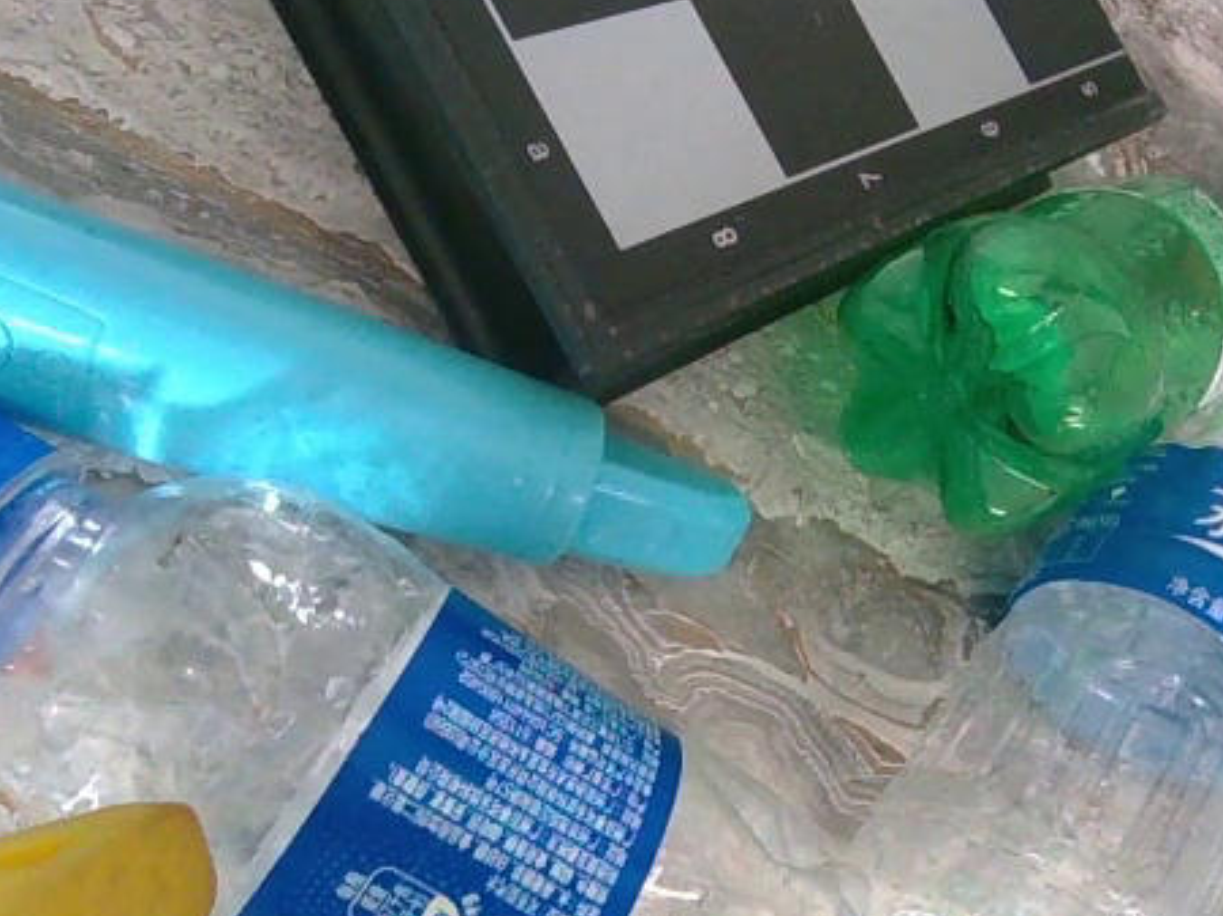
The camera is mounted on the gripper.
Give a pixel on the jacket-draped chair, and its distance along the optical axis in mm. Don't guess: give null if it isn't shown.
null

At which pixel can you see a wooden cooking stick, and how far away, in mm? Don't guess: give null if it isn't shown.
null

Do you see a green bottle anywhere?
yes

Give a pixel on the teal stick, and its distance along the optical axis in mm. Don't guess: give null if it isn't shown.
x=248, y=379, 157 mm

